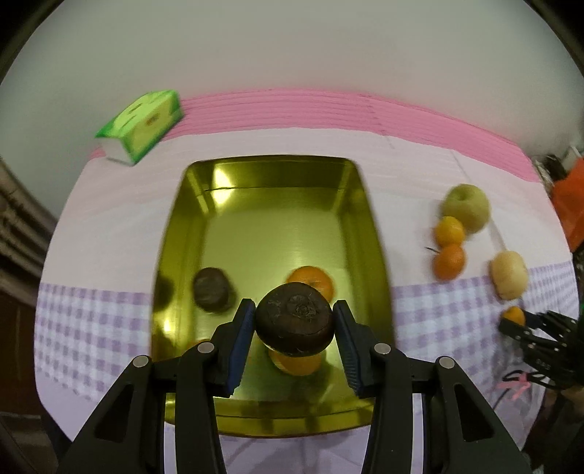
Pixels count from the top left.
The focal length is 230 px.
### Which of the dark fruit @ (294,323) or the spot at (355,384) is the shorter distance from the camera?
spot at (355,384)

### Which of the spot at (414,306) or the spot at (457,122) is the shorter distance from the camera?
spot at (414,306)

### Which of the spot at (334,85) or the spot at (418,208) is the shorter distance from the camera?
spot at (418,208)

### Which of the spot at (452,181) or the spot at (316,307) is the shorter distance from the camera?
spot at (316,307)

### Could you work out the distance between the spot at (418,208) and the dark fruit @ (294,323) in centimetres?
24.0

